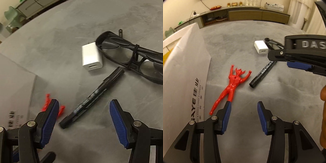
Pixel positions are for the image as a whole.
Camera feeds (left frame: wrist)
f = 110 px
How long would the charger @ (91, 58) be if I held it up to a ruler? It's 4.8 cm long.
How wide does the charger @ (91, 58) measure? Maybe 3.3 cm.
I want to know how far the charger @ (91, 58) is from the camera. 18.5 cm.
